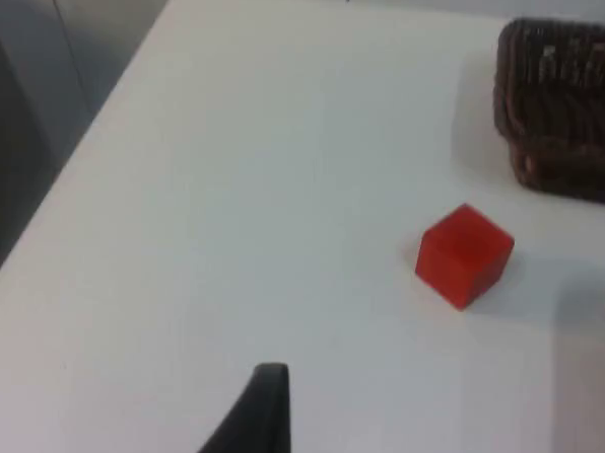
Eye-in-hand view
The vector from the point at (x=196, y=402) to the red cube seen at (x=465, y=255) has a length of 21.6 centimetres.
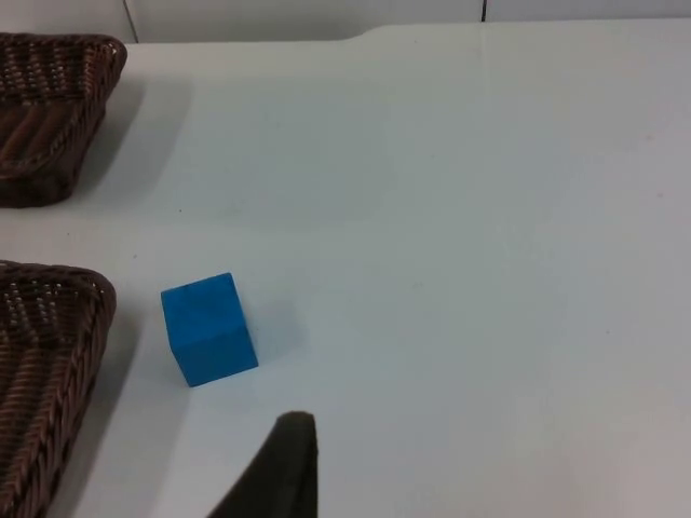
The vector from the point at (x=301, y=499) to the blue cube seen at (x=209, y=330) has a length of 34.2 centimetres.
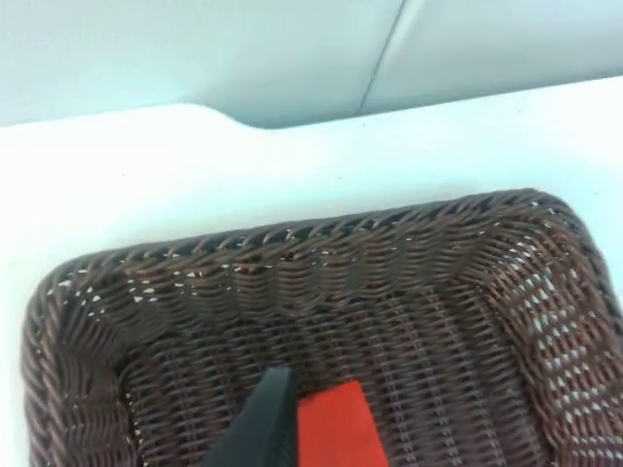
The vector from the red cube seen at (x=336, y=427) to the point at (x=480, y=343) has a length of 12.4 centimetres.
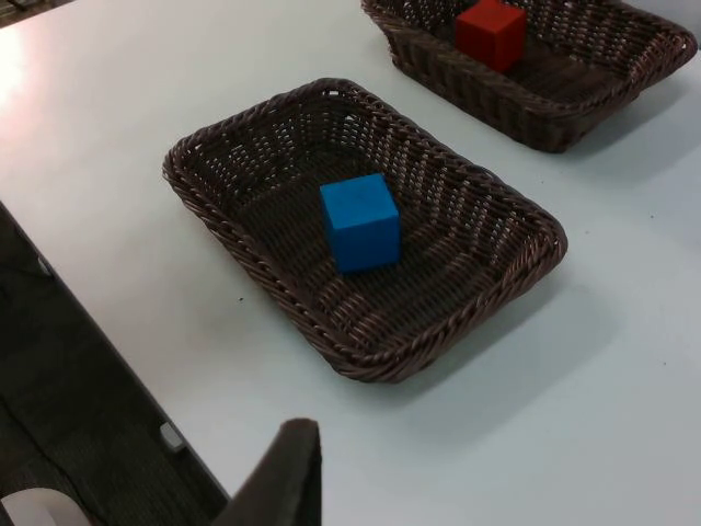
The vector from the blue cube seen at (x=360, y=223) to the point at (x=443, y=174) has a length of 9.1 centimetres.
